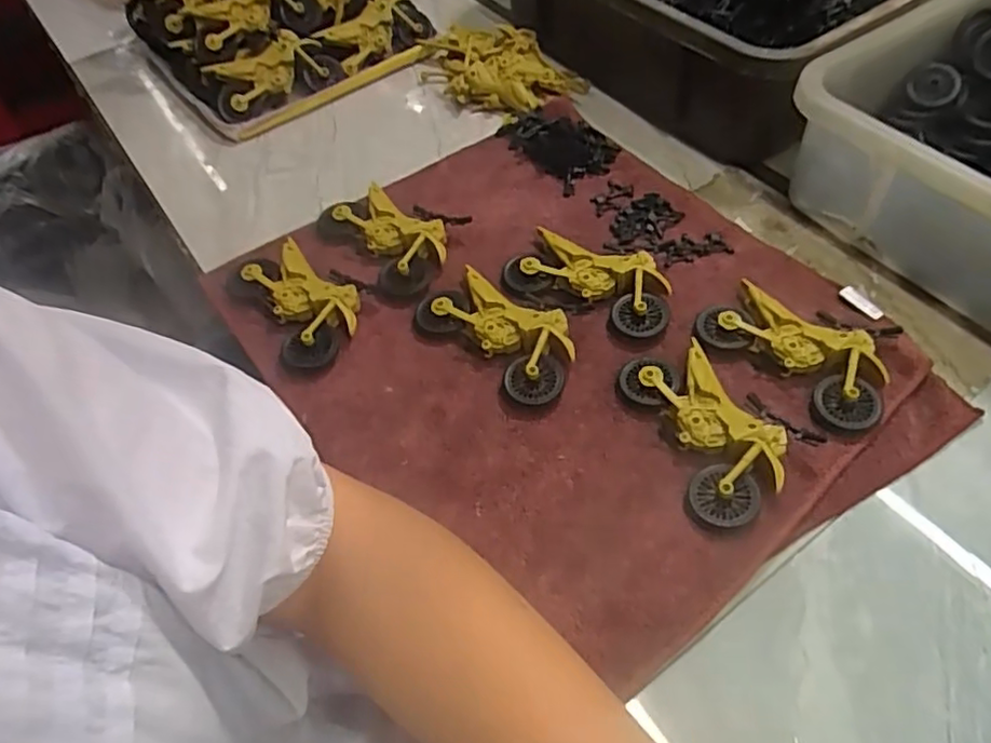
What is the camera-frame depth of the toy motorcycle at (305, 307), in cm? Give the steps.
Opposite edges: (246, 261), (326, 368)
Physical size parallel to the image plane ≈ 9.3 cm
Apparent size = √((326 − 246)² + (368 − 261)²) = 134 px
Focal length ≈ 670 px
Distance = focal length × physical size / apparent size = 670 × 9.3 / 134 = 46.5 cm
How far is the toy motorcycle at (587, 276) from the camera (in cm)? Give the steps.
Opposite edges: (509, 262), (668, 323)
Physical size parallel to the image plane ≈ 11.7 cm
Apparent size = √((668 − 509)² + (323 − 262)²) = 170 px
Distance = focal length × physical size / apparent size = 670 × 11.7 / 170 = 46.1 cm
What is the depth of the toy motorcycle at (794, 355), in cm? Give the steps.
Opposite edges: (742, 278), (882, 415)
Physical size parallel to the image plane ≈ 12.3 cm
Apparent size = √((882 − 742)² + (415 − 278)²) = 196 px
Distance = focal length × physical size / apparent size = 670 × 12.3 / 196 = 42.0 cm
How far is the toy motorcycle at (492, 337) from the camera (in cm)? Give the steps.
Opposite edges: (464, 276), (565, 383)
Physical size parallel to the image plane ≈ 9.7 cm
Apparent size = √((565 − 464)² + (383 − 276)²) = 147 px
Distance = focal length × physical size / apparent size = 670 × 9.7 / 147 = 44.2 cm
